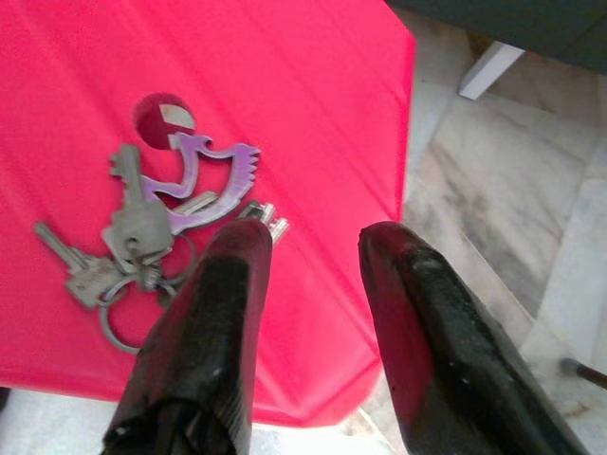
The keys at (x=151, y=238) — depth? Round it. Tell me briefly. Somewhere near 0.17 meters.
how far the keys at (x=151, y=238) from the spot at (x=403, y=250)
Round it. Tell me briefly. approx 0.13 meters
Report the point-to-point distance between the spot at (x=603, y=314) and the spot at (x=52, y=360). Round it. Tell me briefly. That's roughly 0.85 meters.
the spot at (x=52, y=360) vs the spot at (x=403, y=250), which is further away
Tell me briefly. Looks like the spot at (x=52, y=360).
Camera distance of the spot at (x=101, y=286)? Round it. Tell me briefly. I'd say 0.16 meters.
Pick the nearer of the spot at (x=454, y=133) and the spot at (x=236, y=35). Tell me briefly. The spot at (x=236, y=35) is closer.
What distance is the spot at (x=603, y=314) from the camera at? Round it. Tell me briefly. Around 0.69 meters.
